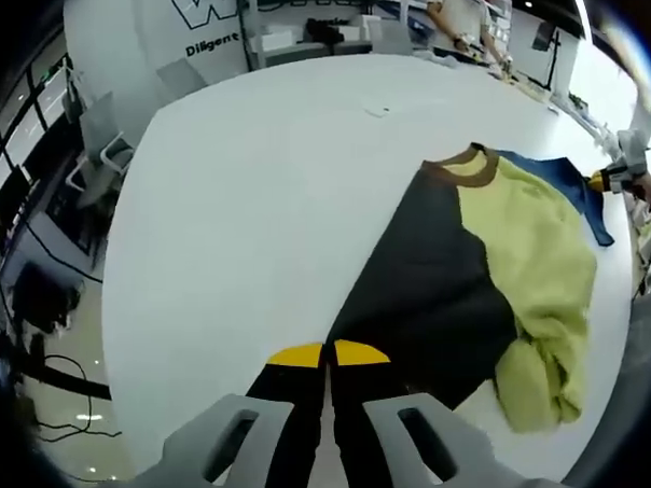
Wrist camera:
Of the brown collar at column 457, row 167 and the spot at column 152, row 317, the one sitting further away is the brown collar at column 457, row 167.
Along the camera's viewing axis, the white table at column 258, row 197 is 23 centimeters out.
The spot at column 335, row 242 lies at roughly 19 centimeters from the camera.
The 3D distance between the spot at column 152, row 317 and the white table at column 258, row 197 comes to 16 centimeters.
